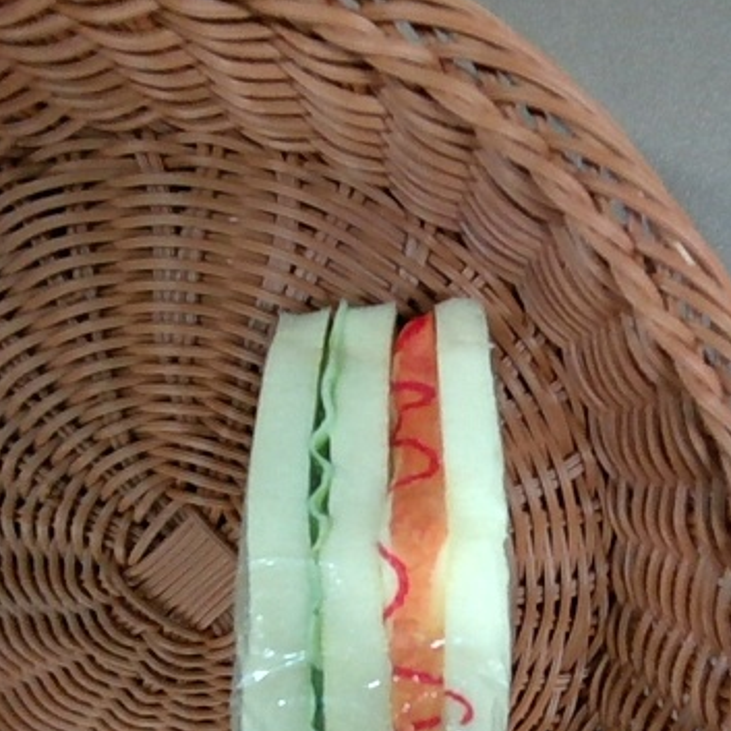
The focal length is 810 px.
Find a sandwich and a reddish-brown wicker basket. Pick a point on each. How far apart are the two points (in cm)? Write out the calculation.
Sandwich: at (365, 630), depth: about 13.5 cm
Reddish-brown wicker basket: at (3, 487), depth: about 20.7 cm
Difference across the image: about 10.7 cm
Depth difference = 20.7 - 13.5 = 7.2 cm
Distance = sqrt(difference across the image^2 + depth difference^2) = sqrt(10.7^2 + 7.2^2) = 12.9 cm
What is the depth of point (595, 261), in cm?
15.6
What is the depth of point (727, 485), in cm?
16.0
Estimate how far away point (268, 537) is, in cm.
14.0
